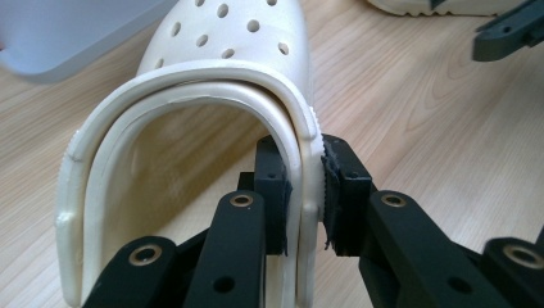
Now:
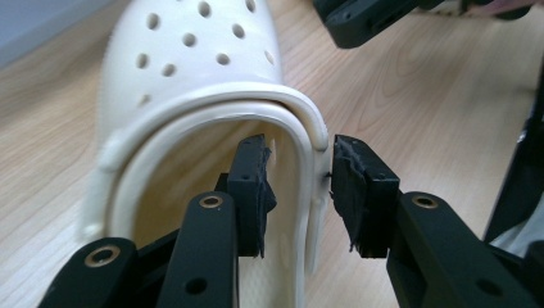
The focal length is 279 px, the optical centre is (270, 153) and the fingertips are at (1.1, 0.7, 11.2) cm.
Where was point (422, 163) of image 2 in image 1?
[471, 166]
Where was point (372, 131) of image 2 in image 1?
[421, 131]
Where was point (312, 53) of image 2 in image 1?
[364, 53]
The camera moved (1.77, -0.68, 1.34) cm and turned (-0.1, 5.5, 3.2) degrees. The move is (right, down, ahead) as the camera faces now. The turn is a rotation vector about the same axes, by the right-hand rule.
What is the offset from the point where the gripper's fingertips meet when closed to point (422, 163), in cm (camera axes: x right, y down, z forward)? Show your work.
In image 1: (471, 166)
Lens distortion: small, but the shift is too small to rely on once the turn is undone
Depth by eye ≈ 22.2 cm
Right of the camera = (x − centre x) × depth / focal length = (422 − 270) × 22.2 / 279 = 12.1 cm
Down from the camera = (y − centre y) × depth / focal length = (163 − 153) × 22.2 / 279 = 0.8 cm
Offset = (right, down, depth) − fingertips = (12.1, 0.8, 22.2) − (1.1, 0.7, 11.2) = (11.0, 0.1, 11.0) cm
Between the fingers? no
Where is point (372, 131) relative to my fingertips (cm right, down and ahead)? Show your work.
In image 1: (421, 131)
Lens distortion: small
Without the rotation = (421, 131) rotated by (0.1, -5.5, -3.2) degrees = (387, 124)
Disparity in x = 387 − 372 = 15 px
Pixels from centre = 387 − 270 = 117 px
Depth = (focal length × move right − pixels from centre × move ahead) / disparity = (279 × 1.77 − 117 × 1.34) / 15 = (493.83 − 156.78) / 15 = 337.05 / 15 = 22.5 cm
Right of the camera = (x − centre x) × depth / focal length = (372 − 270) × 22.5 / 279 = 8.2 cm
Down from the camera = (y − centre y) × depth / focal length = (131 − 153) × 22.5 / 279 = -1.8 cm
Offset = (right, down, depth) − fingertips = (8.2, -1.8, 22.5) − (1.1, 0.7, 11.2) = (7.1, -2.5, 11.3) cm
Between the fingers? no
